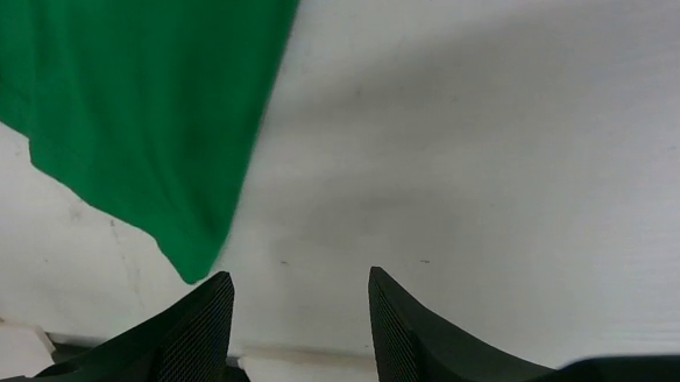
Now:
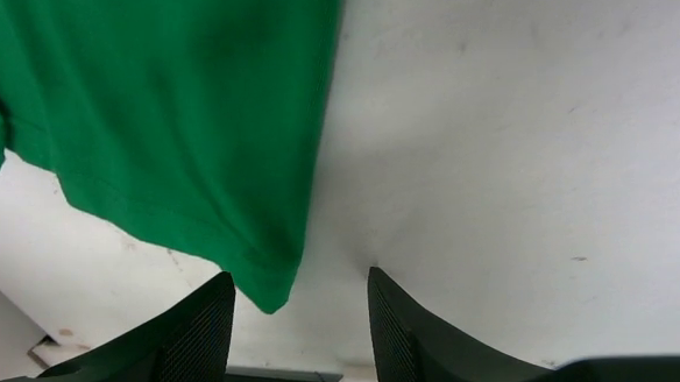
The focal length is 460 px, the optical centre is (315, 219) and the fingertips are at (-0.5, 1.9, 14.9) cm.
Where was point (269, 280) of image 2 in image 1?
[196, 254]
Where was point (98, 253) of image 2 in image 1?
[43, 216]
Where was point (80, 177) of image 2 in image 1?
[50, 143]
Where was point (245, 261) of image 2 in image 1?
[179, 235]
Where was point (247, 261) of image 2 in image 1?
[181, 235]
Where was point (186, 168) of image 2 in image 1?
[146, 149]
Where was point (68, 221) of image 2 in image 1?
[23, 182]
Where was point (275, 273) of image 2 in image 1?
[202, 249]
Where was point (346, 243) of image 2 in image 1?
[260, 228]
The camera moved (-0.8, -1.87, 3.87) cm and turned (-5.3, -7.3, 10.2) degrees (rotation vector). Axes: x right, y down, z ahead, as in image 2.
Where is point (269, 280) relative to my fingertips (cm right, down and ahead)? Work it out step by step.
Same point in image 1: (196, 254)
Lens distortion: small
Without the rotation = (196, 254) rotated by (5.3, 7.3, -10.2) degrees = (261, 226)
Parallax in y = 226 − 280 = -54 px
Pixels from centre = 226 − 219 = 7 px
Depth = (focal length × move down − pixels from centre × move ahead) / parallax = (460 × (-1.87) − 7 × 3.87) / (-54) = (-860.2 − 27.09) / (-54) = -887.29 / (-54) = 16.4 cm
Right of the camera = (x − centre x) × depth / focal length = (269 − 315) × 16.4 / 460 = -1.6 cm
Down from the camera = (y − centre y) × depth / focal length = (280 − 219) × 16.4 / 460 = 2.2 cm
From the fingertips = (right, down, depth) − fingertips = (-1.6, 2.2, 16.4) − (-0.5, 1.9, 14.9) = (-1.1, 0.3, 1.5) cm
Between the fingers? maybe
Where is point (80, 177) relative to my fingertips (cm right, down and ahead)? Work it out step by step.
Same point in image 1: (50, 143)
Lens distortion: small
Without the rotation = (50, 143) rotated by (5.3, 7.3, -10.2) degrees = (108, 146)
Parallax in y = 146 − 177 = -31 px
Pixels from centre = 146 − 219 = -73 px
Depth = (focal length × move down − pixels from centre × move ahead) / parallax = (460 × (-1.87) − (-73) × 3.87) / (-31) = (-860.2 − (-282.51)) / (-31) = -577.69 / (-31) = 18.6 cm
Right of the camera = (x − centre x) × depth / focal length = (80 − 315) × 18.6 / 460 = -9.5 cm
Down from the camera = (y − centre y) × depth / focal length = (177 − 219) × 18.6 / 460 = -1.7 cm
From the fingertips = (right, down, depth) − fingertips = (-9.5, -1.7, 18.6) − (-0.5, 1.9, 14.9) = (-9.0, -3.6, 3.7) cm
Between the fingers? no
